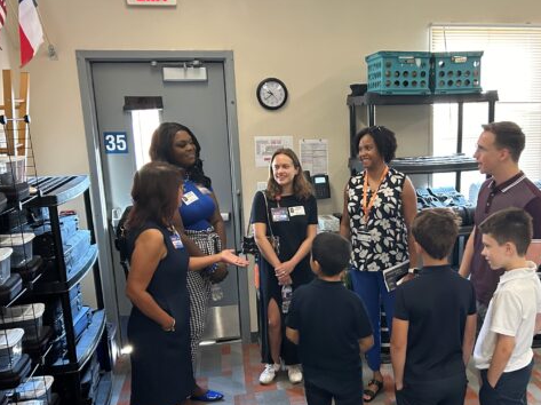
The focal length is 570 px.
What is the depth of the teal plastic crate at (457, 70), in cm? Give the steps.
Edges: (431, 74), (481, 74)
True size ≈ 33.0 cm
Size in the image = 481 - 431 = 50 px
Distance from the camera = focal length × true size / size in the image = 570 × 33.0 / 50 = 376.2 cm
